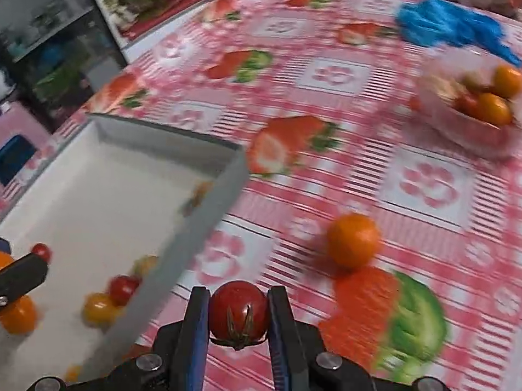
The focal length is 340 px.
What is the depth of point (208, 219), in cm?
24.4
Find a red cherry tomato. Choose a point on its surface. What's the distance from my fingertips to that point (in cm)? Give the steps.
Where the fingertips would meet: at (238, 306), depth ≈ 12.9 cm
Red cherry tomato: at (237, 307), depth ≈ 11.1 cm
Ahead = object depth - fingertip depth = 11.1 - 12.9 = -1.8 cm
Right of the fingertips ≈ -0.1 cm
Down from the fingertips ≈ -0.5 cm
Total distance = √(ahead² + right² + down²) = √((-1.8)² + (-0.1)² + (-0.5)²) = 1.9 cm
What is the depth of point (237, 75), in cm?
39.1
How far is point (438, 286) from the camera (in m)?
0.186
